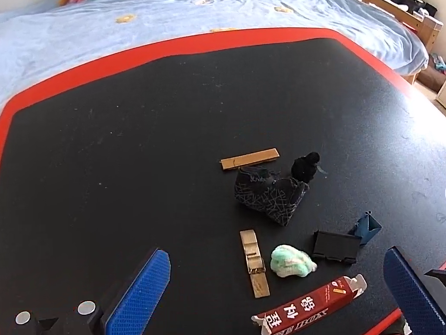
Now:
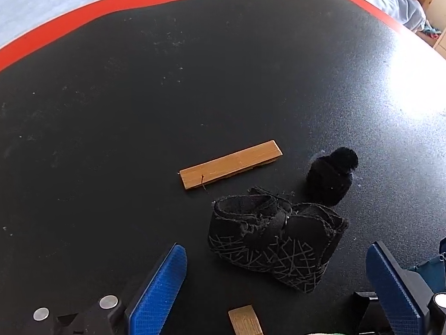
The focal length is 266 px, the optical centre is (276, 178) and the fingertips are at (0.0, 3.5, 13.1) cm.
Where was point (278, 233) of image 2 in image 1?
[269, 187]
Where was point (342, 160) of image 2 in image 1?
[310, 158]
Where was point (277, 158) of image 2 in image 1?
[276, 158]
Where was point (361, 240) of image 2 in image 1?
[323, 205]
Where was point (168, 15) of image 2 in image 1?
[210, 63]
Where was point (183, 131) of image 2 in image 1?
[223, 140]
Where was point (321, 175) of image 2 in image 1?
[298, 166]
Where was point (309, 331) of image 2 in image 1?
[283, 244]
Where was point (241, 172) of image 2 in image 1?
[255, 164]
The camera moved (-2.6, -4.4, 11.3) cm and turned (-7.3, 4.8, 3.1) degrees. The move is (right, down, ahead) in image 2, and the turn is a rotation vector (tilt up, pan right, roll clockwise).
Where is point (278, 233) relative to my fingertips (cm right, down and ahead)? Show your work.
Same point in image 1: (269, 187)
Lens distortion: small
Without the rotation = (269, 187) rotated by (7.3, -4.8, -3.1) degrees = (246, 154)
Disparity in y = 154 - 233 = -79 px
Pixels from centre = 154 - 178 = -24 px
Depth = (focal length * move down - pixels from centre * move ahead) / disparity = (266 * (-4.4) - (-24) * 11.3) / (-79) = (-1170.4 - (-271.2)) / (-79) = -899.2 / (-79) = 11.4 cm
Right of the camera = (x - centre x) * depth / focal length = (278 - 276) * 11.4 / 266 = 0.1 cm
Down from the camera = (y - centre y) * depth / focal length = (233 - 178) * 11.4 / 266 = 2.4 cm
From the fingertips = (right, down, depth) - fingertips = (0.1, 2.4, 11.4) - (0.0, 3.5, 13.1) = (0.1, -1.1, -1.7) cm
If I closed now, would that point be between the fingertips? maybe
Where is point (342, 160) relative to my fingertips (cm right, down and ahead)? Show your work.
Same point in image 1: (310, 158)
Lens distortion: small
Without the rotation = (310, 158) rotated by (7.3, -4.8, -3.1) degrees = (286, 122)
Disparity in x = 286 - 342 = -56 px
Pixels from centre = 286 - 276 = 10 px
Depth = (focal length * move right - pixels from centre * move ahead) / disparity = (266 * (-2.6) - 10 * 11.3) / (-56) = (-691.6 - 113) / (-56) = -804.6 / (-56) = 14.4 cm
Right of the camera = (x - centre x) * depth / focal length = (342 - 276) * 14.4 / 266 = 3.6 cm
Down from the camera = (y - centre y) * depth / focal length = (160 - 178) * 14.4 / 266 = -1.0 cm
From the fingertips = (right, down, depth) - fingertips = (3.6, -1.0, 14.4) - (0.0, 3.5, 13.1) = (3.6, -4.5, 1.3) cm
If I closed now, would that point be between the fingertips? no
